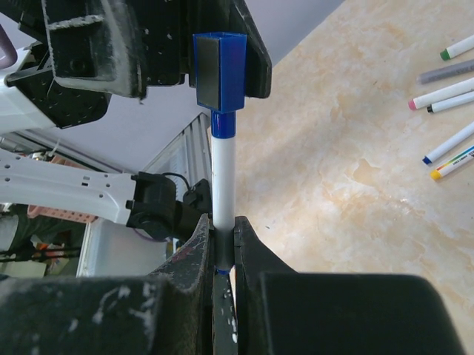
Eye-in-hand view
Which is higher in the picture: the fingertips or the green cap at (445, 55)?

the green cap at (445, 55)

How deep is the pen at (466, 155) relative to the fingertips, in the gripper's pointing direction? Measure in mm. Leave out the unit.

114

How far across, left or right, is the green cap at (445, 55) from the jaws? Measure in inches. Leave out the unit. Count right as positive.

9.7

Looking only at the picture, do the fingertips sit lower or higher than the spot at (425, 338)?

higher

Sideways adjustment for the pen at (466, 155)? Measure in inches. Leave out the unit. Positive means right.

8.9

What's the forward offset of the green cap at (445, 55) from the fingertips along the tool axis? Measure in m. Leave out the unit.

0.243

